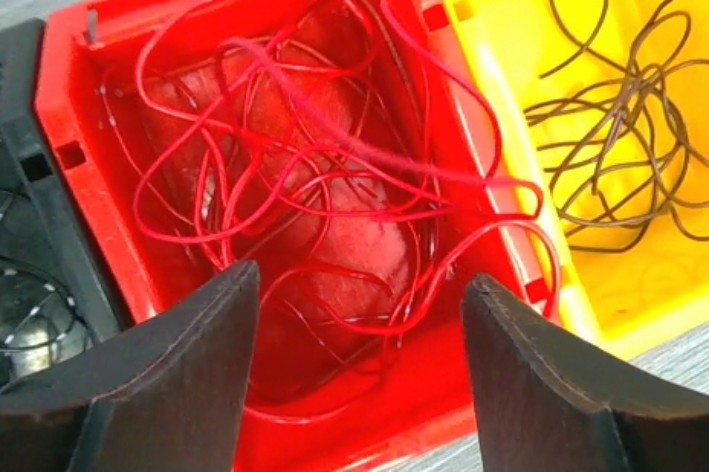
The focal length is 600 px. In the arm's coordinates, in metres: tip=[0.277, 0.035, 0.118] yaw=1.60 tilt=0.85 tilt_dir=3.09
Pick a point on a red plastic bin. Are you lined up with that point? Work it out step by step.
Red plastic bin: pixel (291, 465)
Spot straight below the gripper: (339, 247)
Error right in the picture ≈ -0.017 m
Error up in the picture ≈ -0.064 m
Picture right, in the arm's axes = (cos(yaw), sin(yaw)) = (cos(1.60), sin(1.60)) = (-0.029, 1.000)
Picture up, in the arm's axes = (-sin(yaw), cos(yaw)) = (-1.000, -0.029)
Move = error right × picture right + error up × picture up = -0.017 × (-0.029, 1.000) + (-0.064) × (-1.000, -0.029) = (0.064, -0.015) m
New position = tip + move = (0.277, 0.035) + (0.064, -0.015) = (0.341, 0.020) m
Distance to move = √(0.064² + (-0.015)²) = 0.066 m
Lined up (within 0.02 m)? 0.066 ≥ 0.02, so no
